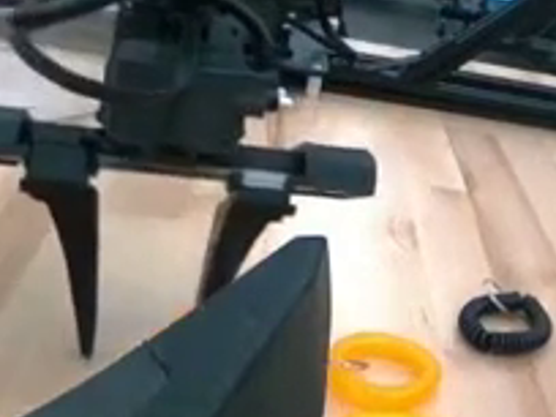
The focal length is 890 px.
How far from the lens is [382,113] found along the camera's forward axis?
0.743m

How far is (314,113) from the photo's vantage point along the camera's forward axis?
717 millimetres

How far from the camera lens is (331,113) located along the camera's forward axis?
723mm

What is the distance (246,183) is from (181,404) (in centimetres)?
32.8

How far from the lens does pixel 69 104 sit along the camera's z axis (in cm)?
64.1

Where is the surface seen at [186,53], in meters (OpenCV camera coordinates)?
(-0.034, -0.061, 0.351)

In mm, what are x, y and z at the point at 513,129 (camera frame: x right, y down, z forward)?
(209, -70, 760)

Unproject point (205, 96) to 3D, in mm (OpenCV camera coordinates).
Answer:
(-27, -44, 349)

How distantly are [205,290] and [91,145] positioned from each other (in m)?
0.083

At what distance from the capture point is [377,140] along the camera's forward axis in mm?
682

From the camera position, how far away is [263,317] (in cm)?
8.4

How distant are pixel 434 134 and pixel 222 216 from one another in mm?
354

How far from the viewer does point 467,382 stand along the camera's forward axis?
0.419m

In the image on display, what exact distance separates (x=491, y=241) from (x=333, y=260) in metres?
0.117

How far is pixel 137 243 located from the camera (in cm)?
49.1

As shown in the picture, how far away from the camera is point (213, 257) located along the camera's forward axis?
408 mm

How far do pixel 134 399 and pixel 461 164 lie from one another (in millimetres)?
620
